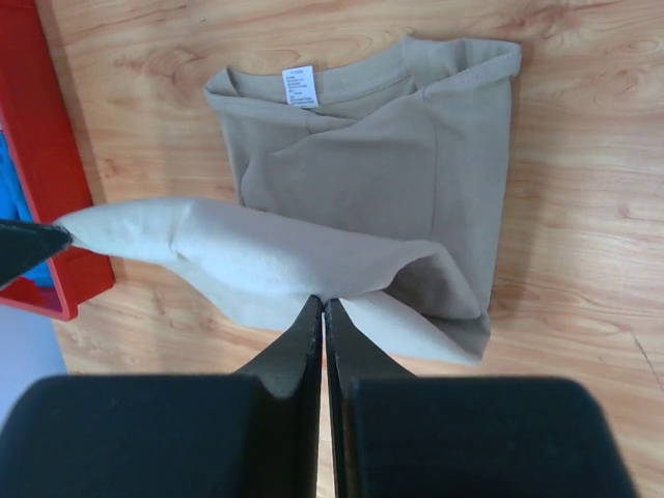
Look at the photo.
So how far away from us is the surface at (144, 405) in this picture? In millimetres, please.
32mm

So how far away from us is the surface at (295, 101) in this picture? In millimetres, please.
326mm

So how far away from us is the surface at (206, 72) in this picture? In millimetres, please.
369mm

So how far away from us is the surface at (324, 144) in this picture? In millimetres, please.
319mm

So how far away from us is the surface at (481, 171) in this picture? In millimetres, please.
264mm

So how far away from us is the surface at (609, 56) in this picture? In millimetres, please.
224mm

